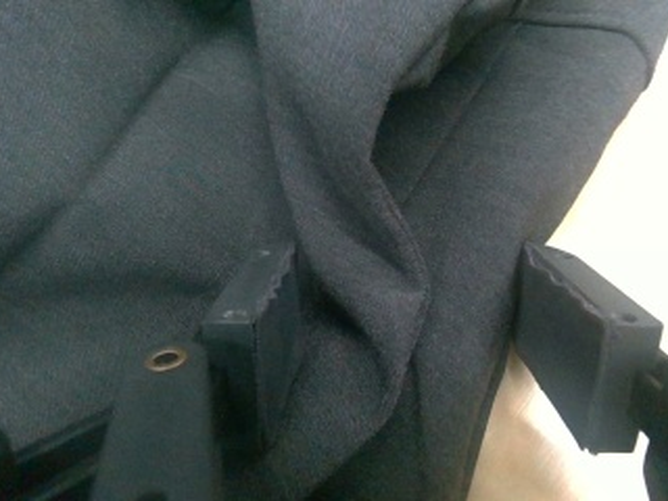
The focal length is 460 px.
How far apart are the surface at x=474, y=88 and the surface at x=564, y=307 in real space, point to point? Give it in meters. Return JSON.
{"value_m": 0.080}
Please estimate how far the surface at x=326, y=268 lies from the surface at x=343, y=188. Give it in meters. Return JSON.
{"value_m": 0.017}
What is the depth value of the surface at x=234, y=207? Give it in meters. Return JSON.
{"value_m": 0.126}
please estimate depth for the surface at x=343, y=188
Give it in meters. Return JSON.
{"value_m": 0.098}
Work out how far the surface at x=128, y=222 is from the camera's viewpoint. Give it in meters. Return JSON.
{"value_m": 0.119}
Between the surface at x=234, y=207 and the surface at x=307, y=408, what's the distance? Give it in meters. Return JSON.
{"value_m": 0.059}
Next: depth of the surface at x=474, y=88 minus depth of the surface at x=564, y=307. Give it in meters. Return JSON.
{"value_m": 0.054}
